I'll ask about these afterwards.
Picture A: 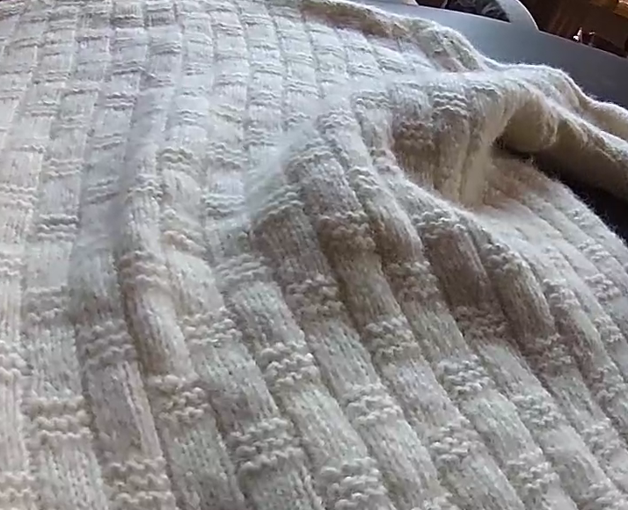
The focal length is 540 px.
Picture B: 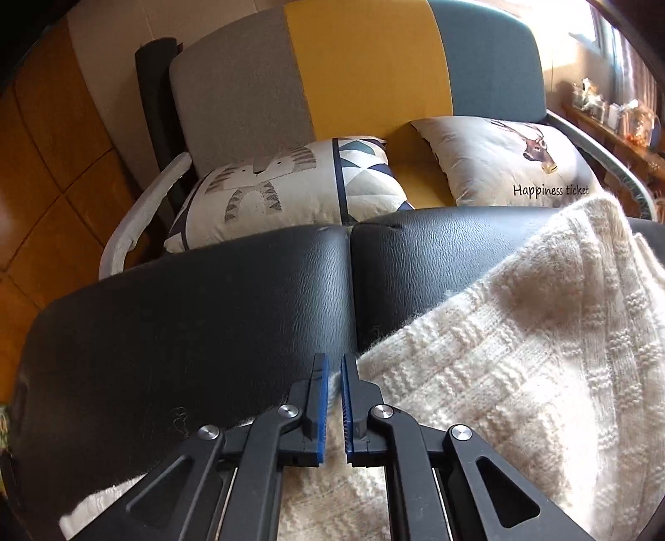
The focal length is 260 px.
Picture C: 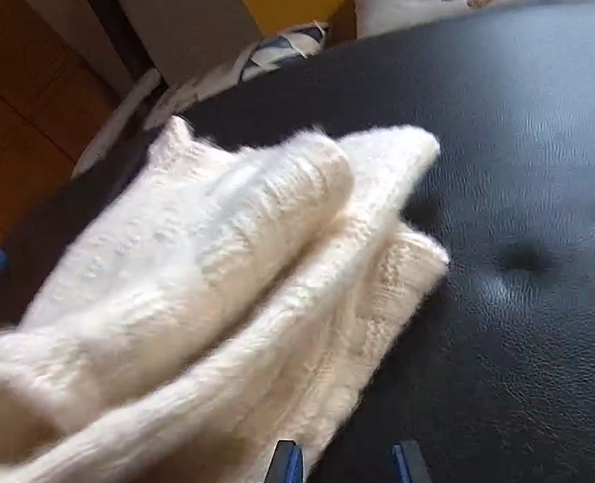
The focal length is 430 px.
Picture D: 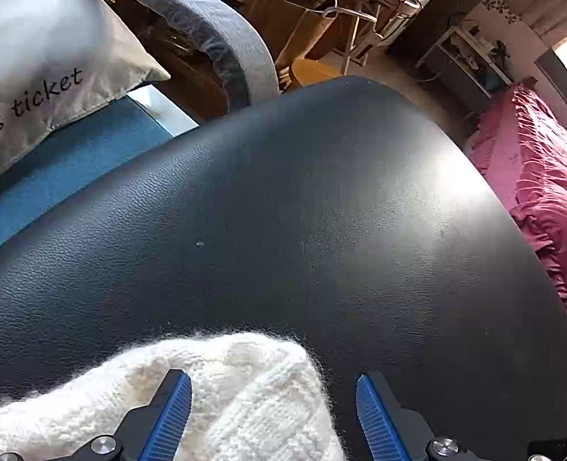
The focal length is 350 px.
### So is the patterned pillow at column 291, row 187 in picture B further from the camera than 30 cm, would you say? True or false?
True

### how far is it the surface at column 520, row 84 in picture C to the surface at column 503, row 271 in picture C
~18.4 cm

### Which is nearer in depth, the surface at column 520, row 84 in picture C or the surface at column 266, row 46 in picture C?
The closer one is the surface at column 520, row 84 in picture C.

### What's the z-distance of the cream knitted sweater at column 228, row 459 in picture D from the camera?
Roughly 10.9 cm.

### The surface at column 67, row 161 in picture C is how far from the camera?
It's 150.1 cm away.

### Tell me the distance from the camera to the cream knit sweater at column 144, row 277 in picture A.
Its depth is about 15.1 cm.

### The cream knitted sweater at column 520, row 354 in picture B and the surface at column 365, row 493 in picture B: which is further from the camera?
The more distant is the cream knitted sweater at column 520, row 354 in picture B.

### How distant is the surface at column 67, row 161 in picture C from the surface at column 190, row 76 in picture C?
approx 66.1 cm

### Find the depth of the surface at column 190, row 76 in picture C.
I'd say 121.1 cm.

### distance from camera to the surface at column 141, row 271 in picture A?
About 15.3 cm.

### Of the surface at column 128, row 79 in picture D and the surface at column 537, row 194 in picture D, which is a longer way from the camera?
My answer is the surface at column 537, row 194 in picture D.

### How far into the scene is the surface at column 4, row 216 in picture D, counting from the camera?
About 29.3 cm.

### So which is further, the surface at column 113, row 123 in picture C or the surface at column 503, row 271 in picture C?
the surface at column 113, row 123 in picture C

